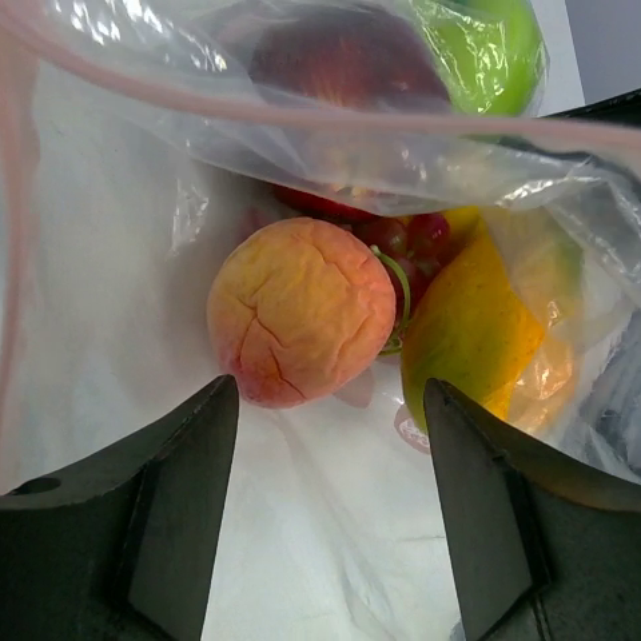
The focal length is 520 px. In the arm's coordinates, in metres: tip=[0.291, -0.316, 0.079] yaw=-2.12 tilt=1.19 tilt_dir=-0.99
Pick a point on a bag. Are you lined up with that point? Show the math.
Bag: at (142, 147)
Going straight down, the gripper lands at: (293, 392)
Gap right in the picture: about -0.031 m
Gap up in the picture: about 0.085 m
Picture right, in the arm's axes = (cos(yaw), sin(yaw)) = (cos(-2.12), sin(-2.12)) = (-0.522, -0.853)
Picture up, in the arm's axes = (-sin(yaw), cos(yaw)) = (0.853, -0.522)
Move = gap right * picture right + gap up * picture up = -0.031 * (-0.522, -0.853) + 0.085 * (0.853, -0.522) = (0.089, -0.018) m
Target = tip + move = (0.291, -0.316) + (0.089, -0.018) = (0.380, -0.334) m
Distance to move = sqrt(0.089^2 + (-0.018)^2) = 0.091 m
Lined up (within 0.02 m)? 0.091 >= 0.02, so no
